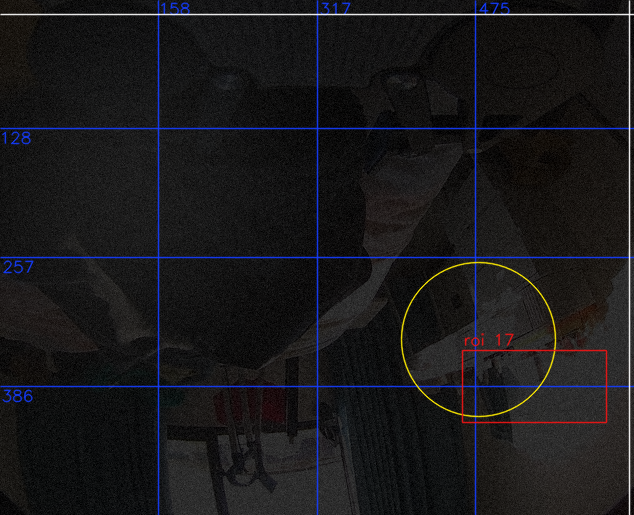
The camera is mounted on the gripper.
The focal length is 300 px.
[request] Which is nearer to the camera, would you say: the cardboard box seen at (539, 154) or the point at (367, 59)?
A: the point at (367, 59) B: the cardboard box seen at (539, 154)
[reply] A
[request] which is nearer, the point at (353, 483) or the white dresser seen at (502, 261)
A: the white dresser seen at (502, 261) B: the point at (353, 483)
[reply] A
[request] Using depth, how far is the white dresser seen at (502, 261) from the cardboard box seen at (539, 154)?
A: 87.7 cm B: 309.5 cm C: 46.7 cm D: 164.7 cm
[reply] C
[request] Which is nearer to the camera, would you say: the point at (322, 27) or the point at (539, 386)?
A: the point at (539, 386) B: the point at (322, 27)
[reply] B
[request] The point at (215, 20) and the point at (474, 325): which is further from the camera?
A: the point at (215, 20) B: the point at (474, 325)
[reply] B
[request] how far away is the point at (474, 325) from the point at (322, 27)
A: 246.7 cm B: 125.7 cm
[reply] B
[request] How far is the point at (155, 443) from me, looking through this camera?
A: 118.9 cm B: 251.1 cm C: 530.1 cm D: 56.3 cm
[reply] A
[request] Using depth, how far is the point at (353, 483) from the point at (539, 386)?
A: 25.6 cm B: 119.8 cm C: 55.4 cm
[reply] B
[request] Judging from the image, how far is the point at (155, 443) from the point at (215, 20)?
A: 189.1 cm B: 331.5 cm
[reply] A
